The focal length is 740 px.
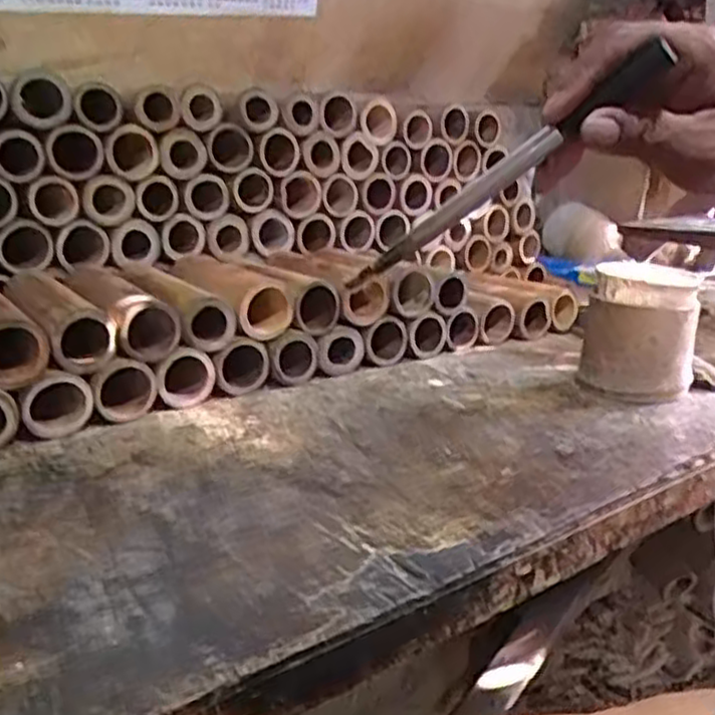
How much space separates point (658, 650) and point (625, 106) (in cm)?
86.9

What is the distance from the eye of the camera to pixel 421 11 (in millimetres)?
1129

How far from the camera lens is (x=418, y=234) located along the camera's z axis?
41.0 cm

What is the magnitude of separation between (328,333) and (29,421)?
11.50 inches

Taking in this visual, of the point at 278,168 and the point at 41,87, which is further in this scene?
the point at 278,168

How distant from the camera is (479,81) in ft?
4.121

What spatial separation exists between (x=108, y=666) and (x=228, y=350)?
363 mm

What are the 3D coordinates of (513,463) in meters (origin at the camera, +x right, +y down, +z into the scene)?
(0.122, 0.083, 0.583)

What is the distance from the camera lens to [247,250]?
88.1 cm

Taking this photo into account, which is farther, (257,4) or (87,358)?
(257,4)

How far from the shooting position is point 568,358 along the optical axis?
83.9cm

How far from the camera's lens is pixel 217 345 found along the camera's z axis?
688mm

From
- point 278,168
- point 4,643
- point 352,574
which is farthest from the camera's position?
point 278,168

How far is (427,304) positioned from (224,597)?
469 millimetres

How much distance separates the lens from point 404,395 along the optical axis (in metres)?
0.725

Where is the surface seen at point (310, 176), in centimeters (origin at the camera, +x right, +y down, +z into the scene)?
(-5.7, -22.0, 90.3)

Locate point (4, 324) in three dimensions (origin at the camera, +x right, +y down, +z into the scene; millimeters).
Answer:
(-269, -25, 566)

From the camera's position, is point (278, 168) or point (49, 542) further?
point (278, 168)

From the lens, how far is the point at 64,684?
0.361 metres

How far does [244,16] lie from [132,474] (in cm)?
63.2

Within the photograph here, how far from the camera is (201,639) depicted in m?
0.390

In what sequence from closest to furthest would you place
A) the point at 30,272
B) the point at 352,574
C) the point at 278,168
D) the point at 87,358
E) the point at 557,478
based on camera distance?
the point at 352,574
the point at 557,478
the point at 87,358
the point at 30,272
the point at 278,168

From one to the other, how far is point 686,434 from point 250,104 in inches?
22.06
